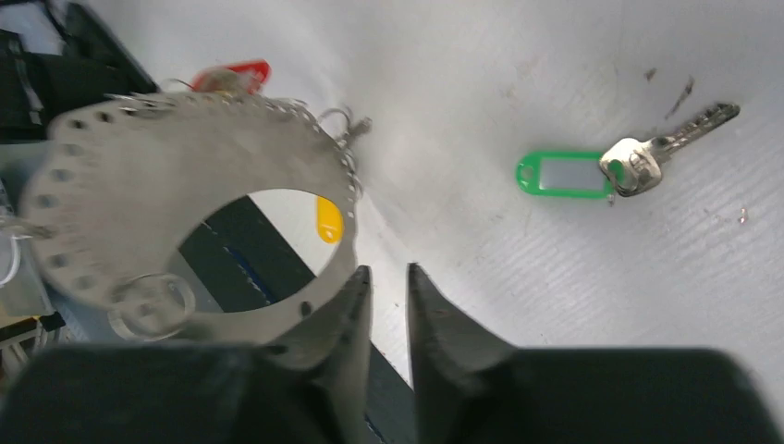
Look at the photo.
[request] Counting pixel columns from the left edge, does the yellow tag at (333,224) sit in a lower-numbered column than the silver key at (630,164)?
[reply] yes
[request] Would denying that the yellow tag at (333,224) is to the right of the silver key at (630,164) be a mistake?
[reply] no
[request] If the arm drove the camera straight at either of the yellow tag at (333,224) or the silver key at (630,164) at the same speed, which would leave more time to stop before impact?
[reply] the yellow tag
